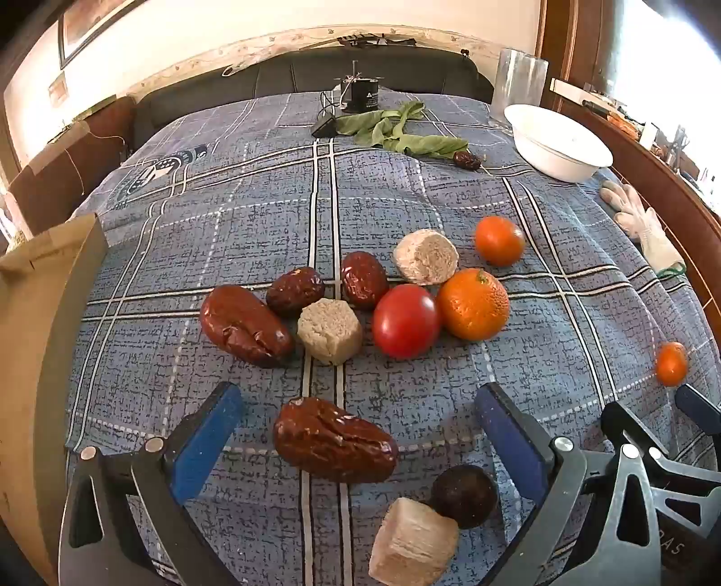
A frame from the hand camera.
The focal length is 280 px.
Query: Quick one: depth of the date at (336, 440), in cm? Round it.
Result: 8 centimetres or so.
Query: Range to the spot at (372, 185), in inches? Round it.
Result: Roughly 8 inches from the viewpoint.
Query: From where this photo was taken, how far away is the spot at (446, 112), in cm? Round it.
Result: It's about 36 centimetres away.
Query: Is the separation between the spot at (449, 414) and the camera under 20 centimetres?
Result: yes
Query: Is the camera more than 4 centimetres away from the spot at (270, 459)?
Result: yes
